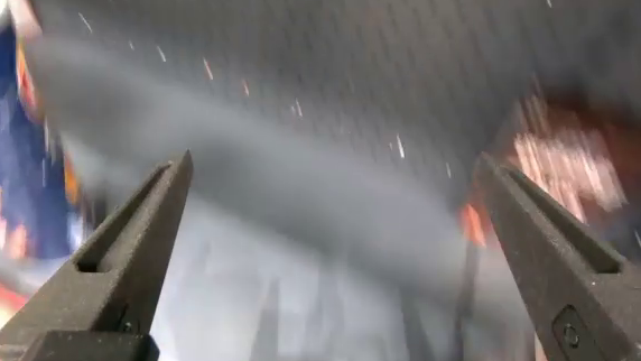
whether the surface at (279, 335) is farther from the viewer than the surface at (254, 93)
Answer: No
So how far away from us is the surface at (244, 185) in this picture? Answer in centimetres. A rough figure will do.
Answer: Roughly 40cm
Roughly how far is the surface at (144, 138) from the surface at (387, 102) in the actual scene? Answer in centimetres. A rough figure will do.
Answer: Roughly 29cm
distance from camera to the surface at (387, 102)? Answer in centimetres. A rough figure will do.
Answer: Roughly 42cm
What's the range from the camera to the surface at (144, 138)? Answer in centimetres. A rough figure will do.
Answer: Roughly 42cm
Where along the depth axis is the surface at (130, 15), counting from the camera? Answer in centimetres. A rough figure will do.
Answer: Roughly 45cm
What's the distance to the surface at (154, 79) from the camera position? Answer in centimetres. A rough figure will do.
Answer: Roughly 50cm
